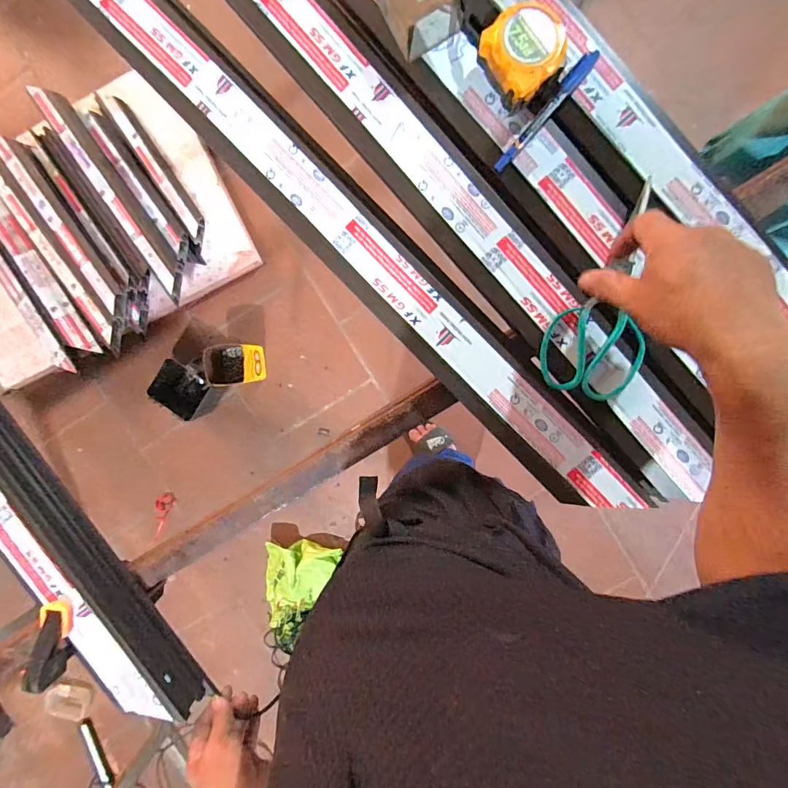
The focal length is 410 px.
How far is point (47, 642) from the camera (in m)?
0.47
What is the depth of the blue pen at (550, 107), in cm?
40.5
